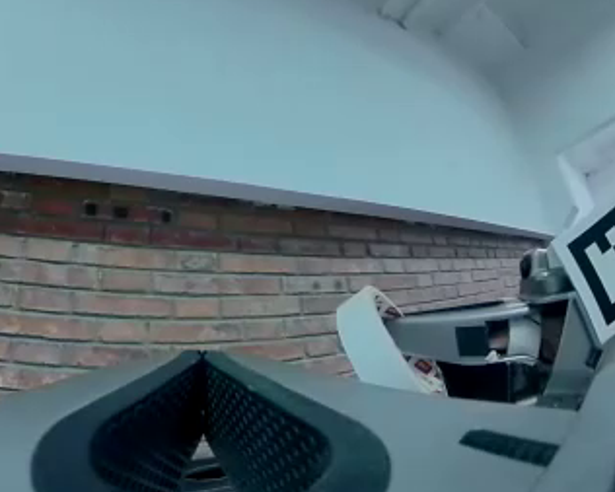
the spot at pixel [174, 230] camera depth = 28.2 inches
d(the spot at pixel [174, 230], the spot at pixel [329, 209]) = 19.4 inches
viewer distance to the spot at pixel [368, 240] = 44.6 inches
depth diff the spot at pixel [329, 209] - the spot at pixel [115, 236] = 13.5 inches
greater camera distance (the spot at pixel [438, 300], the spot at pixel [343, 249]) = the spot at pixel [438, 300]
range to the spot at pixel [164, 51] = 26.3 inches
